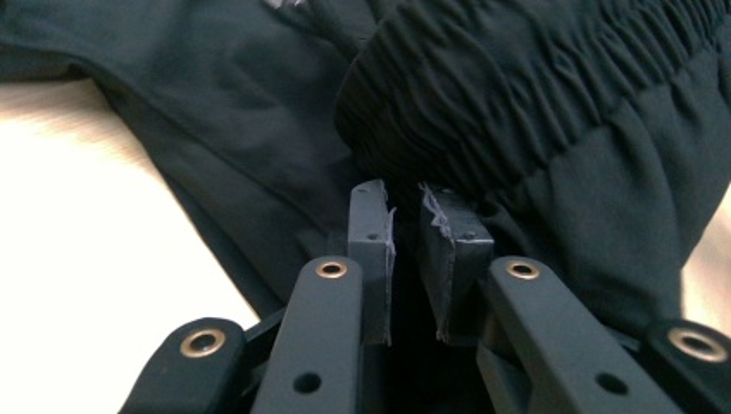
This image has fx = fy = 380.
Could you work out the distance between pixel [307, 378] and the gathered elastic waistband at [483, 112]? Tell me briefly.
About 8.8 cm, straight-line.
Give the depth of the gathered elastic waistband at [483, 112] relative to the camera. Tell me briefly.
Approximately 10.9 cm.
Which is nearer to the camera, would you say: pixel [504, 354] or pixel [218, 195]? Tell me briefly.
Looks like pixel [504, 354].
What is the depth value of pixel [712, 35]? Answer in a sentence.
I'd estimate 10.1 cm.
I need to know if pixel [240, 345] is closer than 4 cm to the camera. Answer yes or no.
no
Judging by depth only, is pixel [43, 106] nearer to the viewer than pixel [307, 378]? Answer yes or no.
no
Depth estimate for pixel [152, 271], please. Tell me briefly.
About 12.5 cm from the camera.
